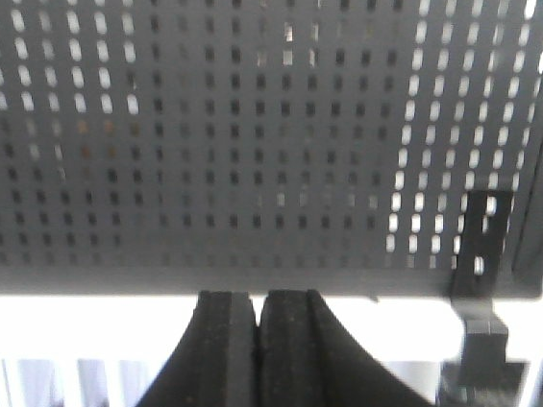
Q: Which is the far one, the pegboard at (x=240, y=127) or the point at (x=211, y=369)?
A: It would be the pegboard at (x=240, y=127).
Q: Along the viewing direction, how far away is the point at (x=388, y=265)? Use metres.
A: About 0.352 metres.
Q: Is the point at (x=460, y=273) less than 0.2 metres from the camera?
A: No.
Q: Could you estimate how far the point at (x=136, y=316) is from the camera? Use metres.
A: Around 0.334 metres.
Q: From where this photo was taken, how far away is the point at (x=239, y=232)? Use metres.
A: I'd say 0.337 metres.
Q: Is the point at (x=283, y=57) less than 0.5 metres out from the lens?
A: Yes.
